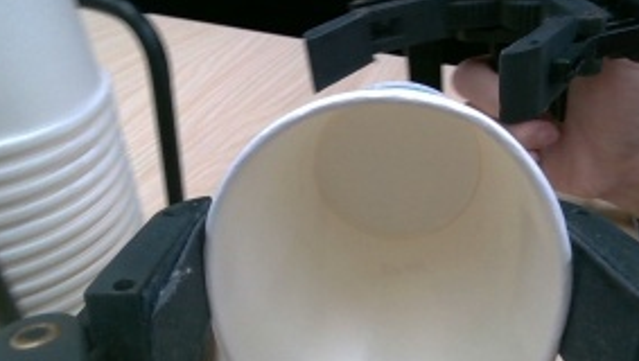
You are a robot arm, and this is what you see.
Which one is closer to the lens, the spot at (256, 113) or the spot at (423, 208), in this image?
spot at (423, 208)
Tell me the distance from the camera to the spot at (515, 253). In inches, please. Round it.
4
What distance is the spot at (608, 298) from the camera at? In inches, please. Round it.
3
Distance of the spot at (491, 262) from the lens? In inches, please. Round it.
4
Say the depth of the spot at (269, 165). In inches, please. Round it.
4
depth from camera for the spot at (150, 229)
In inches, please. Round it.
3
